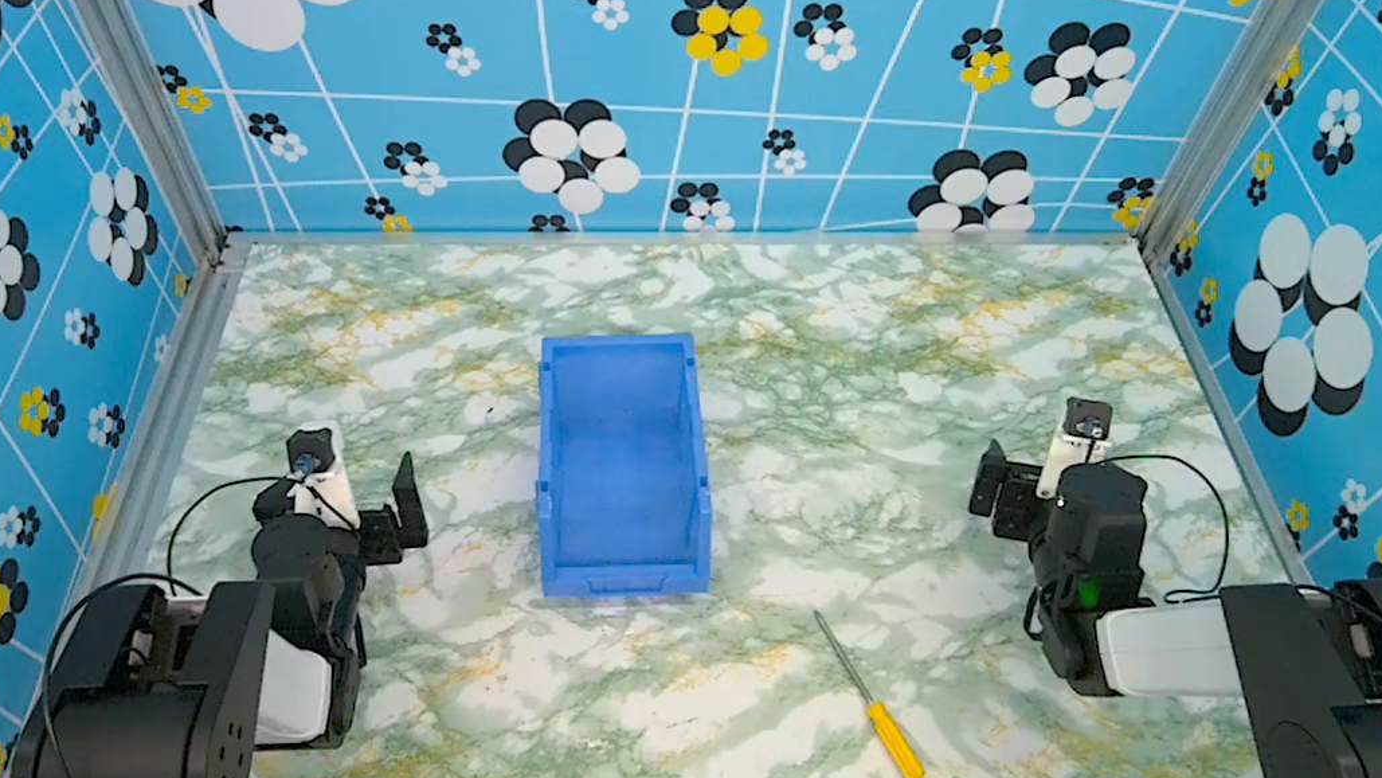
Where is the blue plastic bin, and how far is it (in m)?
(621, 457), 1.027 m
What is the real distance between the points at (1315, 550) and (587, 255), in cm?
82.8
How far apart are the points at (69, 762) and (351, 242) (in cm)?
84.2
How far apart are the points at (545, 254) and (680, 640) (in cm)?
51.1
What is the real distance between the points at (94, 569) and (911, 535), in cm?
82.3
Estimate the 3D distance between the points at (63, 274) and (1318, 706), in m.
1.032
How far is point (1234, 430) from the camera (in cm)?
110.1
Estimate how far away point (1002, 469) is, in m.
0.876
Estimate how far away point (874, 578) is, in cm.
94.3
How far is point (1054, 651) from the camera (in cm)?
73.0
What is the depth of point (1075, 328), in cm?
113.7
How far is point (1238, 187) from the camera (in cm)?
110.7
